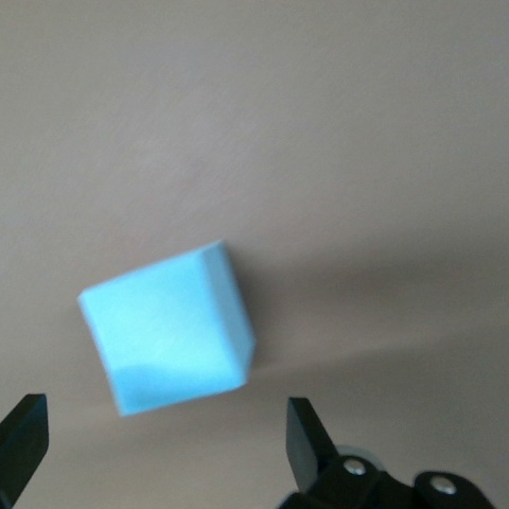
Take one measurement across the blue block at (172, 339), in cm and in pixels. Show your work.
Real size ≈ 5.8 cm
Edges: (148, 266), (192, 398)
Size in pixels = √((192 − 148)² + (398 − 266)²) = 139 px
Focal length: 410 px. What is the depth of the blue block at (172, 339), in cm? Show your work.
Distance from the camera = focal length × real size / size in pixels = 410 × 5.8 / 139 = 17.1 cm
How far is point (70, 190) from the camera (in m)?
0.24
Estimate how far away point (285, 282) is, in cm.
22.6
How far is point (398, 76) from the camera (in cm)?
20.3
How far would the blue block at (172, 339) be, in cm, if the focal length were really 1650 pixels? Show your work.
Distance from the camera = focal length × real size / size in pixels = 1650 × 5.8 / 139 = 68.8 cm
